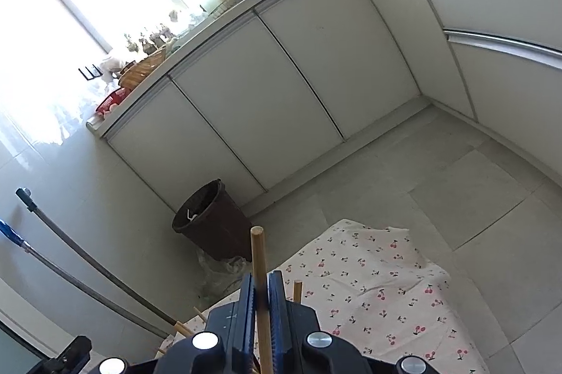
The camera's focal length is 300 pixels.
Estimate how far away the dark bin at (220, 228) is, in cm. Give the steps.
Real size ≈ 21.1 cm
Edge pixels: (196, 244), (242, 212)
Apparent size = √((242 - 196)² + (244 - 212)²) = 56 px
Distance = focal length · real size / apparent size = 300 · 21.1 / 56 = 113.0 cm
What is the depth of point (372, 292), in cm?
43.4
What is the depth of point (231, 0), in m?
1.19
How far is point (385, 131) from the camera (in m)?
1.19
